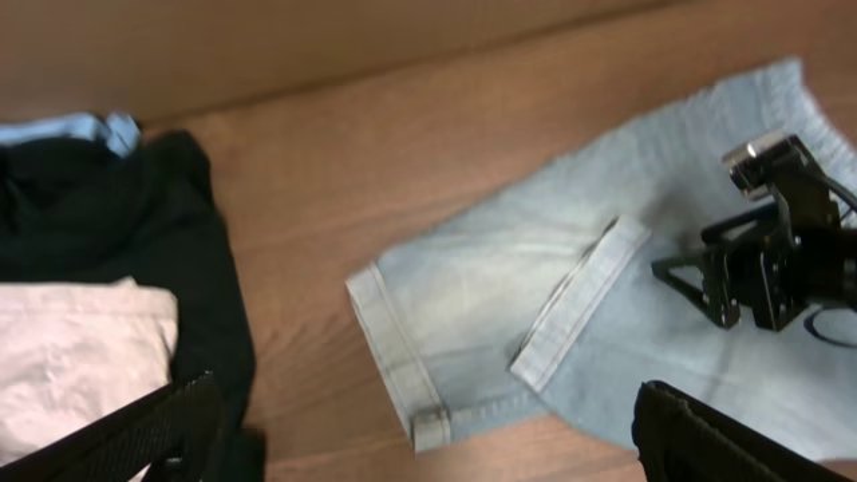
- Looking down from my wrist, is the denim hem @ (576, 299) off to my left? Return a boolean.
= false
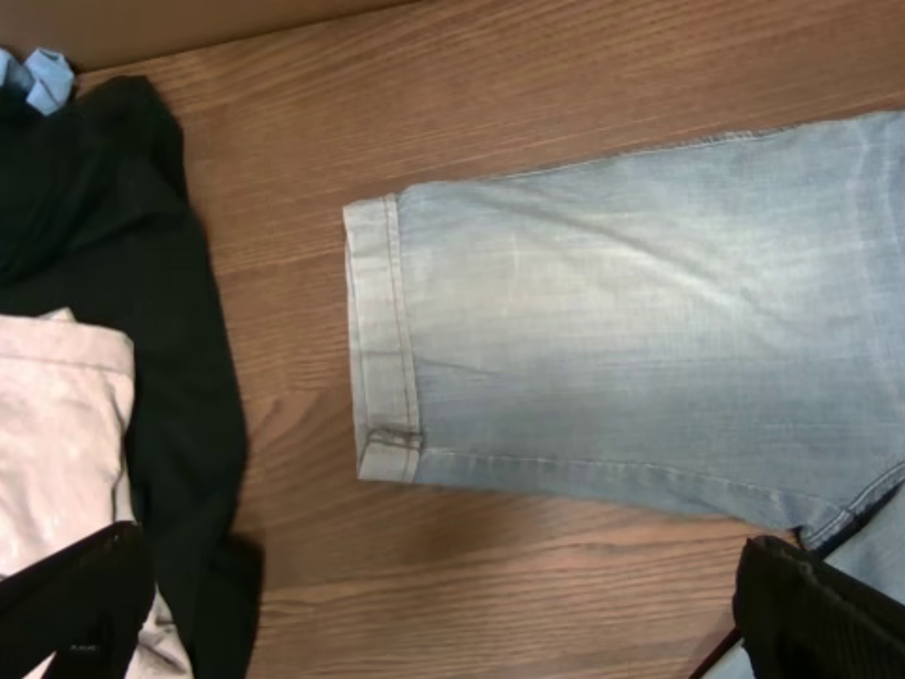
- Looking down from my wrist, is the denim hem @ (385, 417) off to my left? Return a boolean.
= true
